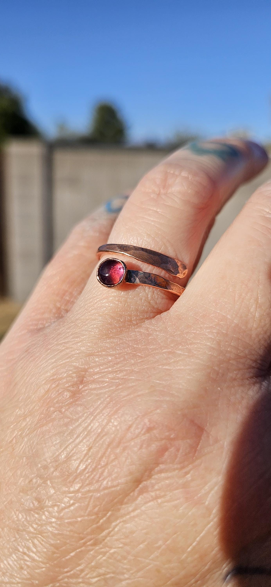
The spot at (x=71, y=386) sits 118 millimetres from the camera.
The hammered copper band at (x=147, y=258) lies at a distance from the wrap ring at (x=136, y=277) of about 5 millimetres.
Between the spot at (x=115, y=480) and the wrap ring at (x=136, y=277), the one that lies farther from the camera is the wrap ring at (x=136, y=277).
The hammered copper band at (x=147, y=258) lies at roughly 128 millimetres from the camera.
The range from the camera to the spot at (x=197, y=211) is 134 millimetres.
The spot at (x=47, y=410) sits 118 millimetres from the camera.
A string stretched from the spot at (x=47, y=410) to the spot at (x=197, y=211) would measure 58 millimetres.
